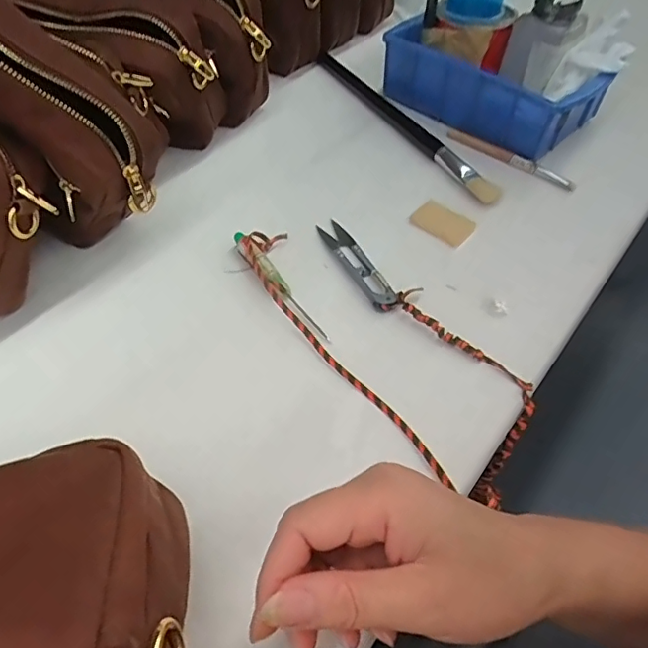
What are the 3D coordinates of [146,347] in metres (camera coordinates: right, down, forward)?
(-0.129, 0.017, 0.401)

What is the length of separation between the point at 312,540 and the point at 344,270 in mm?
236

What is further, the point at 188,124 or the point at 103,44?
the point at 188,124

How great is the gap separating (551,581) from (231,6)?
48.1 centimetres

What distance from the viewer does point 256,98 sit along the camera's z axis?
0.53 meters

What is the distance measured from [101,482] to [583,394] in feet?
4.42

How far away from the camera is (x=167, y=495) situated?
239 mm

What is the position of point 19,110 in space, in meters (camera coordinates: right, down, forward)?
(-0.173, -0.121, 0.312)

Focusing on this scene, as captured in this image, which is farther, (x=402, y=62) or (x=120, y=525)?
(x=402, y=62)

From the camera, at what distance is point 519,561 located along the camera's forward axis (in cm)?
21.3

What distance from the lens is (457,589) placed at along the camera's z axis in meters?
0.20

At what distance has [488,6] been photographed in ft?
1.82

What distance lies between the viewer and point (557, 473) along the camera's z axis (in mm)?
1210

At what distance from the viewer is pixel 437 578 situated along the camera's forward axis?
0.666ft

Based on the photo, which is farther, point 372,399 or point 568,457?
point 568,457

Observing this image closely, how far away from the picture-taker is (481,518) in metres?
0.22

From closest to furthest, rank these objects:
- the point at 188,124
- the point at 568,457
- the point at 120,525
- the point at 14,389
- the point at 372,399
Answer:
the point at 120,525 < the point at 372,399 < the point at 14,389 < the point at 188,124 < the point at 568,457

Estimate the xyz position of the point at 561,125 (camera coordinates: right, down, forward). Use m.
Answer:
(0.219, -0.182, 0.507)

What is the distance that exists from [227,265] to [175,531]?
0.23m

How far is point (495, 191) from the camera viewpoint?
1.549ft

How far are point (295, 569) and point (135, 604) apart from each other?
0.202 ft

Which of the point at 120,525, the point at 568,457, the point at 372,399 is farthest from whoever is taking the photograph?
the point at 568,457

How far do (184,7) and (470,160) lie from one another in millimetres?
269
